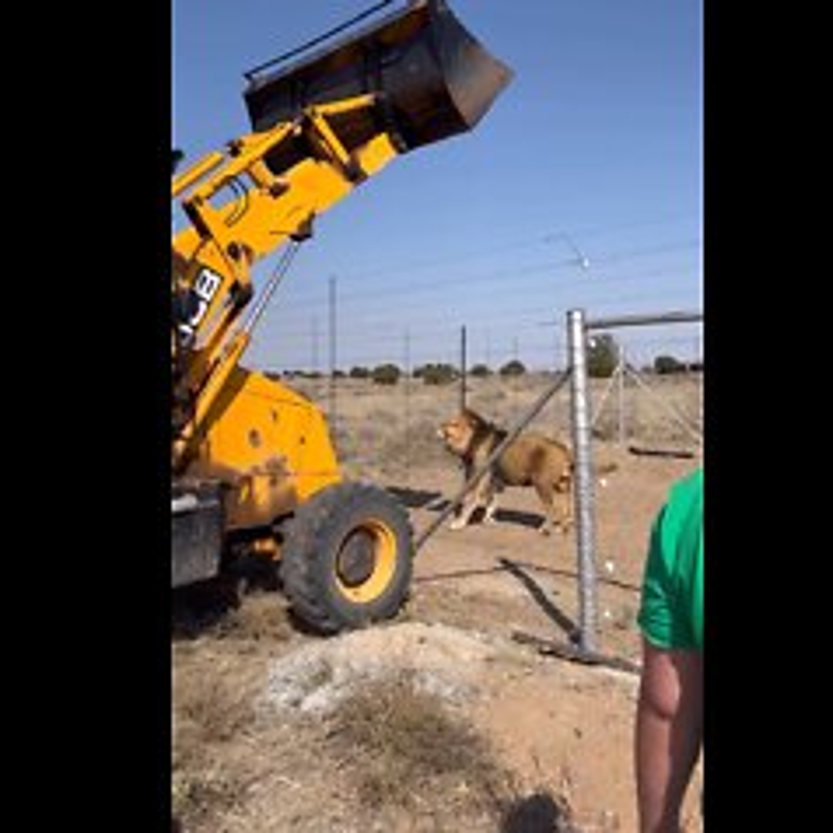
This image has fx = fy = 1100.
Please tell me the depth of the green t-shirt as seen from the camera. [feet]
9 feet
